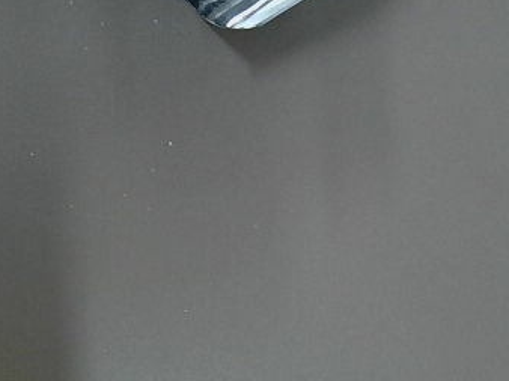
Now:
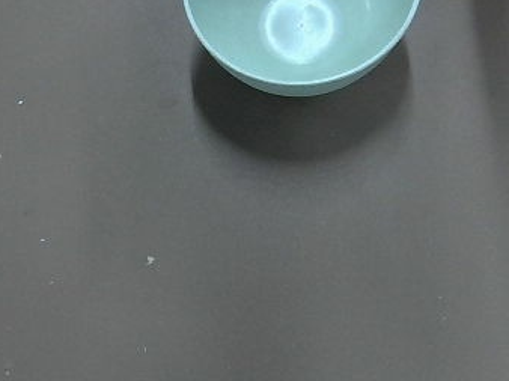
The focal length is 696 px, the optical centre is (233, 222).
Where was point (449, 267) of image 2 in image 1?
out of view
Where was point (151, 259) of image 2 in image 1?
out of view
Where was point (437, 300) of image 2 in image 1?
out of view
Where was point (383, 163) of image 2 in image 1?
out of view
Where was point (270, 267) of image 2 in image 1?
out of view
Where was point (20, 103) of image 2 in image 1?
out of view
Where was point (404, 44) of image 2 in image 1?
out of view
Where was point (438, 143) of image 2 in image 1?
out of view
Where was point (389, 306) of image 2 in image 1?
out of view
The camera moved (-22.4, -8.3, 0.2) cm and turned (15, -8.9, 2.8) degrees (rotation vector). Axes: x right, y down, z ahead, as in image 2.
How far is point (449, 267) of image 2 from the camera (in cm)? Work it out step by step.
In image 1: out of view, so can't triangulate
Depth ≈ 39.9 cm
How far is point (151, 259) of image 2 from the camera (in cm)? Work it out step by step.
In image 1: out of view, so can't triangulate
Depth ≈ 41.9 cm
